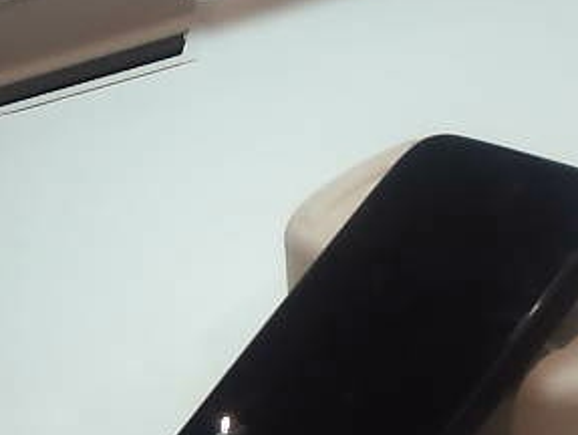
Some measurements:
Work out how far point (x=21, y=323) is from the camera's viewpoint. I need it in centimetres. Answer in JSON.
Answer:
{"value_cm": 41.4}
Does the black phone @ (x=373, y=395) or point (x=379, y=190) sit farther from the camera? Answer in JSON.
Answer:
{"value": "point (x=379, y=190)"}
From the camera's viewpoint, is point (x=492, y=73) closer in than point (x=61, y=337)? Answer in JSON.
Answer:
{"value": false}
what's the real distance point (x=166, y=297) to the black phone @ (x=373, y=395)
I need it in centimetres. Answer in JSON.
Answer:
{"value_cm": 18.4}
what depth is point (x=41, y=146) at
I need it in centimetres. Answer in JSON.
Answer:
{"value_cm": 59.3}
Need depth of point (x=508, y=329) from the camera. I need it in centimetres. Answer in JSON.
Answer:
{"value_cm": 22.2}
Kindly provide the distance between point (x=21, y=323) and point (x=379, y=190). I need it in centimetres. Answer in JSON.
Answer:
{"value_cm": 21.2}
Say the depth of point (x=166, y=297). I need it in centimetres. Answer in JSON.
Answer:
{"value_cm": 39.6}
